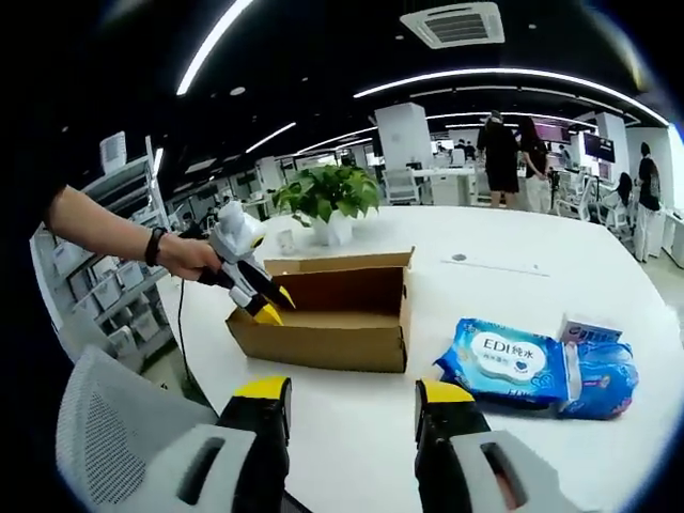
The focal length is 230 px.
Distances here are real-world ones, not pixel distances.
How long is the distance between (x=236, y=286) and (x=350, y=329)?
0.17 metres

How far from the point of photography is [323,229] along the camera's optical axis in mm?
795

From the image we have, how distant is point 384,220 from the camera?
39.29 inches

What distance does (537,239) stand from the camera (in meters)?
0.54

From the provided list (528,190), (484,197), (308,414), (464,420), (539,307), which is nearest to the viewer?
(464,420)

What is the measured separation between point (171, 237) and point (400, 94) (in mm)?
5737

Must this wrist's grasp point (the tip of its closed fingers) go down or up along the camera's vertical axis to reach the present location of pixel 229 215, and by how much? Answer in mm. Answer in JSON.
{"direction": "up", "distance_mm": 135}

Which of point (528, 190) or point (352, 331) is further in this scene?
point (528, 190)

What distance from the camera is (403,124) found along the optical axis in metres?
4.56

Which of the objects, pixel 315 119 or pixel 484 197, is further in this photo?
pixel 315 119

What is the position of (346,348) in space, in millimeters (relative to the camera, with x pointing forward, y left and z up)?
(289, 7, -98)

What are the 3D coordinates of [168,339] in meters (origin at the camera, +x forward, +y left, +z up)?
(1.727, 1.935, -0.680)

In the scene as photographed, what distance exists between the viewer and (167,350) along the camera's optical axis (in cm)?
162.4

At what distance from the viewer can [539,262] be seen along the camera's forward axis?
0.44 metres

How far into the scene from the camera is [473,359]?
0.23 m

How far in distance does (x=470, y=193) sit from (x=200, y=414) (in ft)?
12.23

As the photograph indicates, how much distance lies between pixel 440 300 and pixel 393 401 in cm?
22.9

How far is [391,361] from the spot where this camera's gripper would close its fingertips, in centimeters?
17.1

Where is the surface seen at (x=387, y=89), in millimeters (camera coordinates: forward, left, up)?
(3659, -766, 4045)

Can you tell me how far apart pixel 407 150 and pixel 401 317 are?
5.68 m

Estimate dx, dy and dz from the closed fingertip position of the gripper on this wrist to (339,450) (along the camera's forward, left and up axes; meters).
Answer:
(0.075, 0.026, -0.146)

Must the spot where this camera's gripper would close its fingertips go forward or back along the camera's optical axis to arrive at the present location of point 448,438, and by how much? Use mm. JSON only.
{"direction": "back", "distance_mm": 75}

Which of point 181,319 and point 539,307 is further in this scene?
point 181,319

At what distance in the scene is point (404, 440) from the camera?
0.20m

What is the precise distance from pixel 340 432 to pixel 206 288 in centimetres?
76.1

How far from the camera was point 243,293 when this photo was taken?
28.7 centimetres

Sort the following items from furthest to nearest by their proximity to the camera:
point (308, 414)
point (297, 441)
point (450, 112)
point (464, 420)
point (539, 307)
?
1. point (450, 112)
2. point (539, 307)
3. point (308, 414)
4. point (297, 441)
5. point (464, 420)
